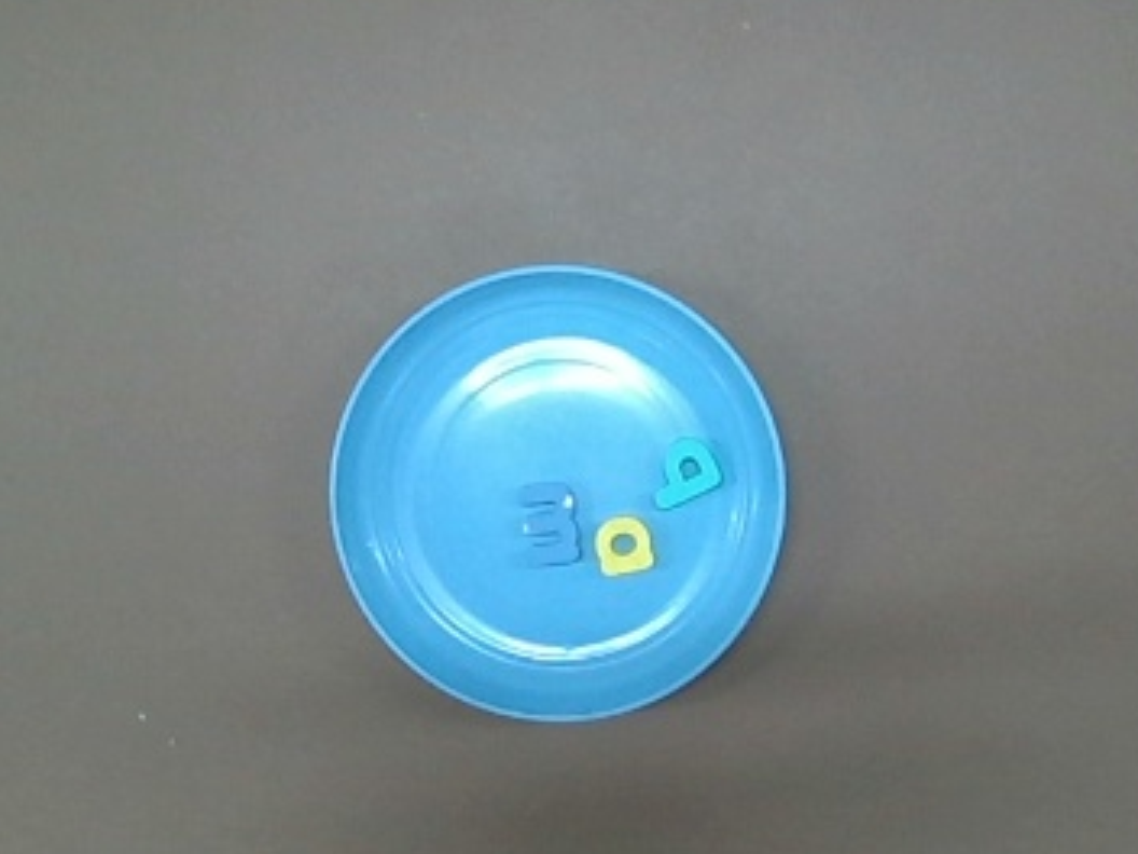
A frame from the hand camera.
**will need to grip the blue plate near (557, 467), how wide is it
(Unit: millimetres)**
197

